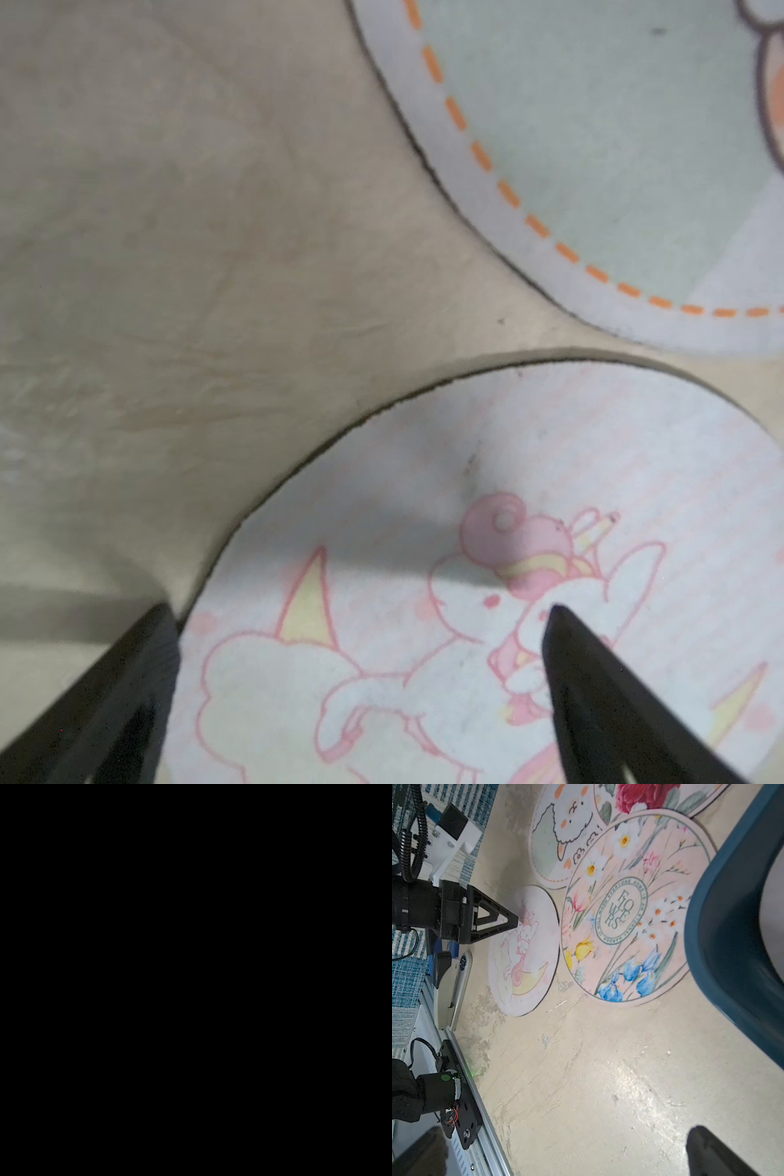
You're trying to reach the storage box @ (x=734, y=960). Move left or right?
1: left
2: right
2
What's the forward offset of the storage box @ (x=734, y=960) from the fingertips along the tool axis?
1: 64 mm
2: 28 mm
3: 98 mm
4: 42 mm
3
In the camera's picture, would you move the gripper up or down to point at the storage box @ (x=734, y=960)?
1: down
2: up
2
